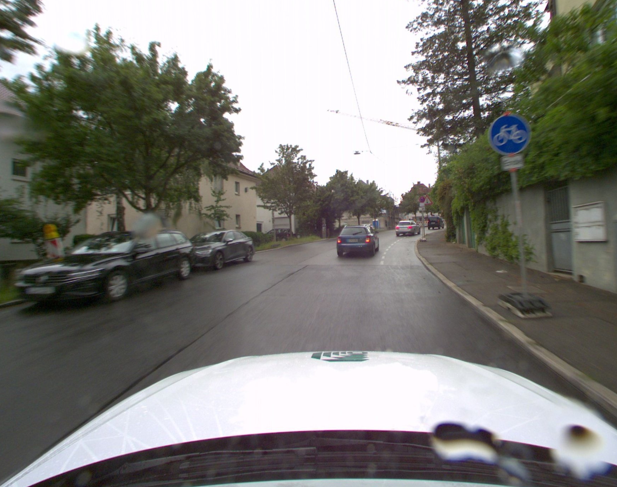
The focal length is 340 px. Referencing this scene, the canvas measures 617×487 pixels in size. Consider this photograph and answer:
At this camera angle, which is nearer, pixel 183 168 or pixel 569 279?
pixel 569 279

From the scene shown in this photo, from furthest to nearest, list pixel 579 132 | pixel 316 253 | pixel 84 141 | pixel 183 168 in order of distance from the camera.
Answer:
1. pixel 316 253
2. pixel 183 168
3. pixel 84 141
4. pixel 579 132

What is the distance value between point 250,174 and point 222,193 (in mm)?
6896

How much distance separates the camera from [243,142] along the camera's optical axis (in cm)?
1384

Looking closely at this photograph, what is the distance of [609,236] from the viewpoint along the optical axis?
18.8 feet

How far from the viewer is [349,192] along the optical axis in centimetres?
3854

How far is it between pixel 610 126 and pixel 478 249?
9479 millimetres

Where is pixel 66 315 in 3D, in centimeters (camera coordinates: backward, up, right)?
(-678, -128, -438)

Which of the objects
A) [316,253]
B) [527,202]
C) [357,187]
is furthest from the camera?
[357,187]

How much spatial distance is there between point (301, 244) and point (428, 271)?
1735 cm

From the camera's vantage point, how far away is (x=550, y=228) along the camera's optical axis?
7933 mm

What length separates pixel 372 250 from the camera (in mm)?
15316

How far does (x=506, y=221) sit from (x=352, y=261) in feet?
18.5

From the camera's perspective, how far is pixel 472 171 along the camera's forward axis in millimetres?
11458

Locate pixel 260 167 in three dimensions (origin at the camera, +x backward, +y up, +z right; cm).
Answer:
(-2881, 635, -384)

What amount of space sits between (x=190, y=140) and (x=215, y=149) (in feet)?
6.10

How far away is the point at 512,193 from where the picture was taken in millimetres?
9846

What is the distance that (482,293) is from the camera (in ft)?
19.6

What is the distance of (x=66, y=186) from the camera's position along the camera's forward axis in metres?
12.8

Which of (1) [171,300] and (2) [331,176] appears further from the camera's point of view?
(2) [331,176]

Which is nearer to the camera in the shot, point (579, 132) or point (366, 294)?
point (579, 132)

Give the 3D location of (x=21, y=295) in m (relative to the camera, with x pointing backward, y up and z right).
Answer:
(-7.12, -0.95, -5.43)

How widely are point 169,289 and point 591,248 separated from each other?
9201 millimetres
